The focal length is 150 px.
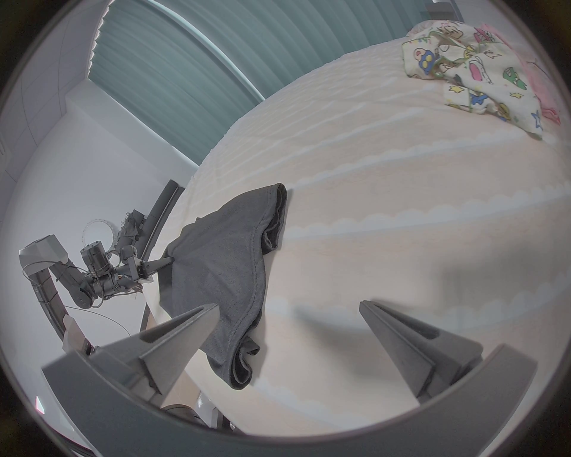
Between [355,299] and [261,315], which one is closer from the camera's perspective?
[355,299]

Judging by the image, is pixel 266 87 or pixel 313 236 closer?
pixel 313 236

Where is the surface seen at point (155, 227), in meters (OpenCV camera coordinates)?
(-1.729, -0.019, 1.674)

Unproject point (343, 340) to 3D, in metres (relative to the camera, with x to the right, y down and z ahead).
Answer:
(0.042, 0.080, 0.091)

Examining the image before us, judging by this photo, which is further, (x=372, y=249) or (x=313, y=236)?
(x=313, y=236)

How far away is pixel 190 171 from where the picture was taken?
2103mm

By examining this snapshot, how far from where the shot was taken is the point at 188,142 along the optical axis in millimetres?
1827

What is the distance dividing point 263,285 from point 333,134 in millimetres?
233

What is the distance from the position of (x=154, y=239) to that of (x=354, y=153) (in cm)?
233.1

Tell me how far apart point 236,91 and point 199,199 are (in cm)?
145.2

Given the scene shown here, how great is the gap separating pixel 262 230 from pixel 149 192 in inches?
103.21

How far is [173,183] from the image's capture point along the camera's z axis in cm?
190.4

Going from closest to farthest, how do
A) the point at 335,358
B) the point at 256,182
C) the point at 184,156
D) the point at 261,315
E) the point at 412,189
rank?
1. the point at 335,358
2. the point at 412,189
3. the point at 261,315
4. the point at 256,182
5. the point at 184,156

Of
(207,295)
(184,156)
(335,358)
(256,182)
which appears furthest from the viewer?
(184,156)

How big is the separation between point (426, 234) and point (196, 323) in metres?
0.16

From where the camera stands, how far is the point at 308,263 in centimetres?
14.0

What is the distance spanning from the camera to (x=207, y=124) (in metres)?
1.57

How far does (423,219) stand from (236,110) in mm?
1931

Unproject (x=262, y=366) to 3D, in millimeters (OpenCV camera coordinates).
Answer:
(-20, 124, 110)

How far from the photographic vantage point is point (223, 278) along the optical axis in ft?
0.58

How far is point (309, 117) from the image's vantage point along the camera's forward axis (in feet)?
0.98

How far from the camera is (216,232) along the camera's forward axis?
0.736 ft

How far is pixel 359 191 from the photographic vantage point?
0.465 feet
